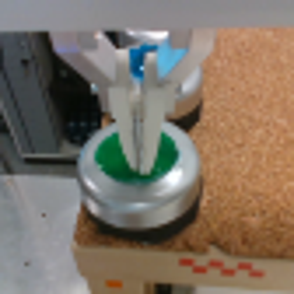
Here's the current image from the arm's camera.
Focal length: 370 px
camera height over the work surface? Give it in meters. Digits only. 0.181
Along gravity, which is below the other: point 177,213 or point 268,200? point 268,200
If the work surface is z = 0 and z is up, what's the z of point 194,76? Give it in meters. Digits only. 0.037
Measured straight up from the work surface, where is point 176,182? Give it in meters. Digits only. 0.035
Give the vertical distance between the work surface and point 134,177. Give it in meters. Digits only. 0.039
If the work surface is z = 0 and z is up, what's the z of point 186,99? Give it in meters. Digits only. 0.030
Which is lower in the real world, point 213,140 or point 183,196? point 213,140
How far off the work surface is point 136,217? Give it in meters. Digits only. 0.026
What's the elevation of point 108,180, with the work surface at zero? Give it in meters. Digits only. 0.036
